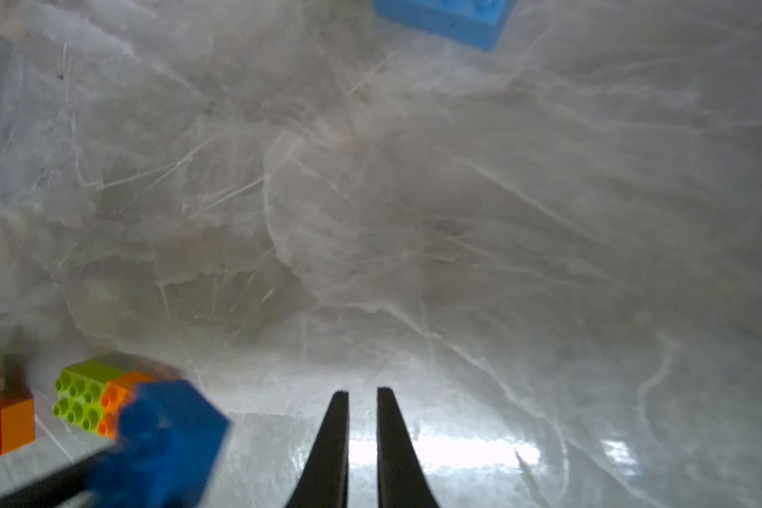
Input: Imagine showing someone this image flipped left-to-right; which object would they see farther left, the blue brick seen at (155, 472) or the orange brick seen at (16, 409)?
A. the orange brick
B. the blue brick
Output: B
Input: Suppose someone at the camera is told the orange brick seen at (16, 409) is leftward of the blue brick seen at (155, 472). Were they told the truth?
A. yes
B. no
Output: A
